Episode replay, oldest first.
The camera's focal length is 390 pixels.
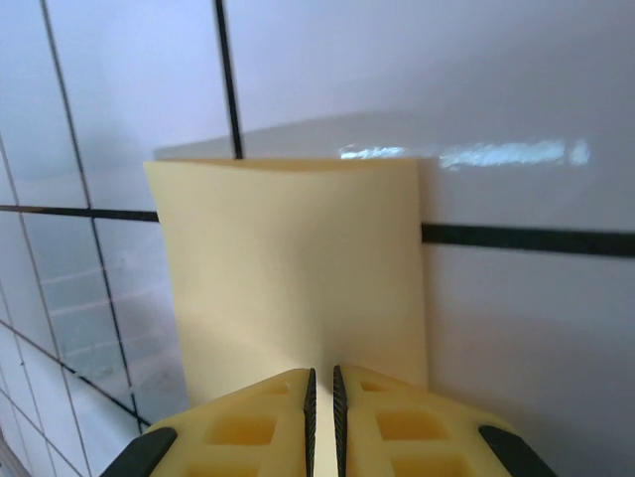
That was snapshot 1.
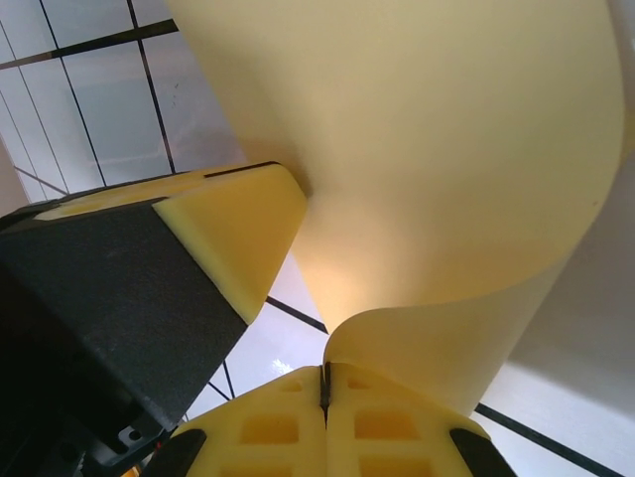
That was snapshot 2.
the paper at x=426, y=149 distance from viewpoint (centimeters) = 8.1
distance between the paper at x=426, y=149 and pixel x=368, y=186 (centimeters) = 1.9
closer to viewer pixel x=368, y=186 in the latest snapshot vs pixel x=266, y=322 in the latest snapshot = pixel x=368, y=186 in the latest snapshot
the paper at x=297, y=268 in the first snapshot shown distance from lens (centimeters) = 9.0
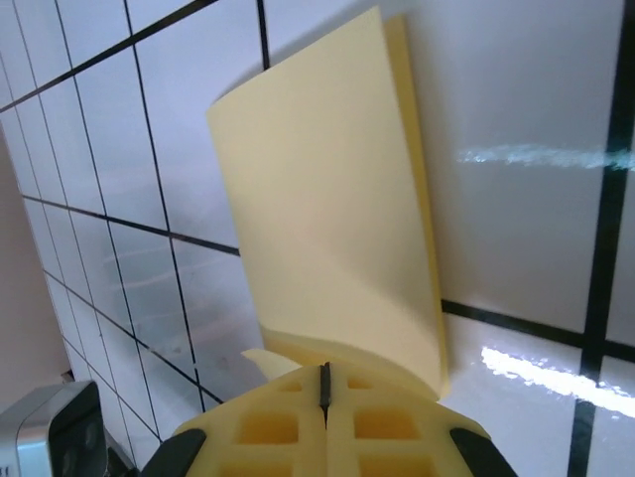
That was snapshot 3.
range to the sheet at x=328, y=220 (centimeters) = 12.4
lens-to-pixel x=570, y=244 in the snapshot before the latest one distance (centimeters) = 7.1
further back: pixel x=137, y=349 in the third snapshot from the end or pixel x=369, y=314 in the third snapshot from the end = pixel x=137, y=349 in the third snapshot from the end
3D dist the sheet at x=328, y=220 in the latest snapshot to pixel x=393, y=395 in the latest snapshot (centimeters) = 6.3
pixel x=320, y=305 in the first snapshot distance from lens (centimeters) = 8.9
